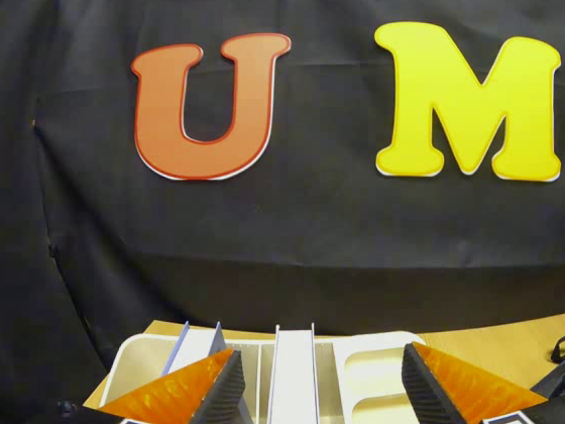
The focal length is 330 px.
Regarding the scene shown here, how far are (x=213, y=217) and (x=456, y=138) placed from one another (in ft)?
1.451

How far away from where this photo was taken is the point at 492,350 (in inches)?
17.77

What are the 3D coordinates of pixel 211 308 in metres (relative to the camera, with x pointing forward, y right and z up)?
(0.611, -0.148, -0.220)

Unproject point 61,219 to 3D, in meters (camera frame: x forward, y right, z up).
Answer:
(0.601, -0.507, -0.017)

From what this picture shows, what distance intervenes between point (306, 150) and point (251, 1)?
342 mm

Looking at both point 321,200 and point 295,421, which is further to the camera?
point 321,200

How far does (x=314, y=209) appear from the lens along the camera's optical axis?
52.9cm

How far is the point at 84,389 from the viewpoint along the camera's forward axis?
2.042 feet

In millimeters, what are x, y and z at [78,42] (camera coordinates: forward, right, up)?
(491, -457, 410)

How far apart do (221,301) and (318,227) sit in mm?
258

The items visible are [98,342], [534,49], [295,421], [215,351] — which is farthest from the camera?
[98,342]

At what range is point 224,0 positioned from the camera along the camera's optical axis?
0.468m

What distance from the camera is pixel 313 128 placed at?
0.503m

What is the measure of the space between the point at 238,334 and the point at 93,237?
395 mm

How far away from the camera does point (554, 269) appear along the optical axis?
1.468 feet

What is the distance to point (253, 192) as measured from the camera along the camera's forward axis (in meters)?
0.542

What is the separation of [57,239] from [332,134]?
0.651 metres

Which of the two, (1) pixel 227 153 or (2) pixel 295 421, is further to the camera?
(1) pixel 227 153

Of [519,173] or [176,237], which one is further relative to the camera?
[176,237]

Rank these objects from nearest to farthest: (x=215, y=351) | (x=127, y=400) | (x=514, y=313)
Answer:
(x=127, y=400), (x=215, y=351), (x=514, y=313)

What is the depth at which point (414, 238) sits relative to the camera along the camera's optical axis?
50.4 cm

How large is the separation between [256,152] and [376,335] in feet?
1.215

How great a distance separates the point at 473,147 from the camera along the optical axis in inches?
17.46
